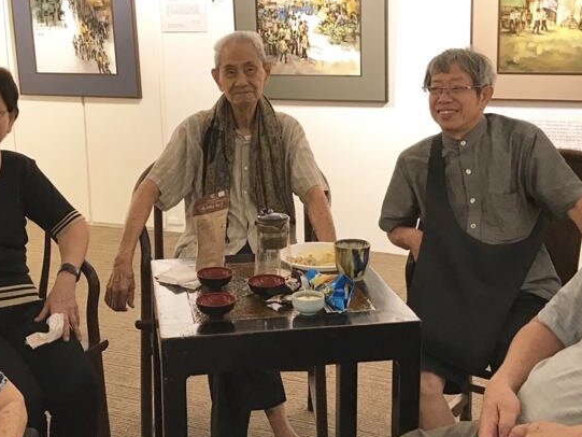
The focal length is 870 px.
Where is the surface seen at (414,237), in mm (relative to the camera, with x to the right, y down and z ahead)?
(353, 53, 2524)

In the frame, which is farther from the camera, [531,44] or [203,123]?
[531,44]

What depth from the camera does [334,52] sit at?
4741 millimetres

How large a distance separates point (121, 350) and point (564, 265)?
6.35 feet

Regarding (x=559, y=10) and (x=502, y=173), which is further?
(x=559, y=10)

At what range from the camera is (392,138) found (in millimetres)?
4771

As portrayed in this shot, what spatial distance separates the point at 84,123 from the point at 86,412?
3611 millimetres

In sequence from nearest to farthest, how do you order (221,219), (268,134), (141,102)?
1. (221,219)
2. (268,134)
3. (141,102)

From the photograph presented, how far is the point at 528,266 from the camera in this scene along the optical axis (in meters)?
2.40

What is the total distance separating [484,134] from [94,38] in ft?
11.5

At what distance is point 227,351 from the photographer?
1806 millimetres

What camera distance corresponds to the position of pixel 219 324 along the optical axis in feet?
6.08

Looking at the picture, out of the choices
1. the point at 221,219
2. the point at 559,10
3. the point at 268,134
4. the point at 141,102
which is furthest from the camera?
the point at 141,102

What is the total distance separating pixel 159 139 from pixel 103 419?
3.04 m

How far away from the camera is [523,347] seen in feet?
6.00

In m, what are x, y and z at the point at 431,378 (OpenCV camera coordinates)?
(0.37, 0.42, 2.34)

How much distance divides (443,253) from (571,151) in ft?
1.91

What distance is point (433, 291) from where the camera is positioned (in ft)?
7.92

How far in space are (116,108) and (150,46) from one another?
0.47 m

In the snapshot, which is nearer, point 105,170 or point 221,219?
point 221,219

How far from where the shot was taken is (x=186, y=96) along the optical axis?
5.25 m

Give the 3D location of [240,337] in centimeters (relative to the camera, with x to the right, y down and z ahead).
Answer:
(-10, 24, 180)

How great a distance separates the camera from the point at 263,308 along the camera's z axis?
1.95m
